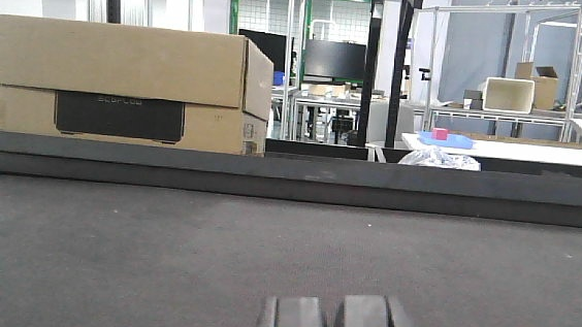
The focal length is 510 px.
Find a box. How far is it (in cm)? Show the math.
Location: (108, 83)
Edge pixels: (127, 143), (138, 27)
Apparent size = sqrt((138 - 127)**2 + (143 - 27)**2) = 117 px
Physical size ~ 21.0 cm
Distance from the camera = focal length * physical size / apparent size = 510 * 21.0 / 117 = 91.5 cm
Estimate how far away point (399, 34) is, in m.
1.98
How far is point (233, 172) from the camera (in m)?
0.93
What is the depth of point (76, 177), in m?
0.96
